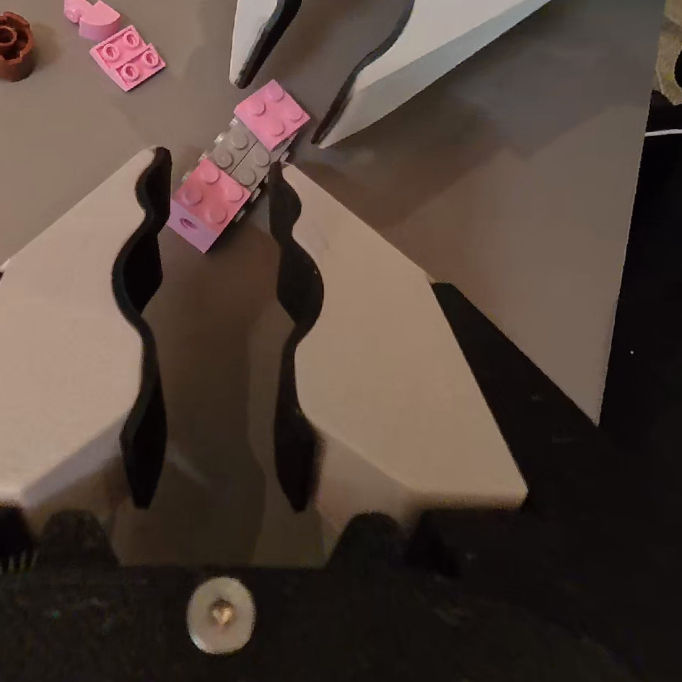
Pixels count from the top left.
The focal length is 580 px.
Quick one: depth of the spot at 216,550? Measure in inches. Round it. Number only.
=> 6
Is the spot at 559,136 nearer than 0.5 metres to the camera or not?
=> Yes
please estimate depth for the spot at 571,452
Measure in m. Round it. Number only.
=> 0.08
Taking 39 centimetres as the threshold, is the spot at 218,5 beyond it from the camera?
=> No
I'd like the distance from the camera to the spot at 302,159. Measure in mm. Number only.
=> 178
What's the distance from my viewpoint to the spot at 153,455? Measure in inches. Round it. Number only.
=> 3
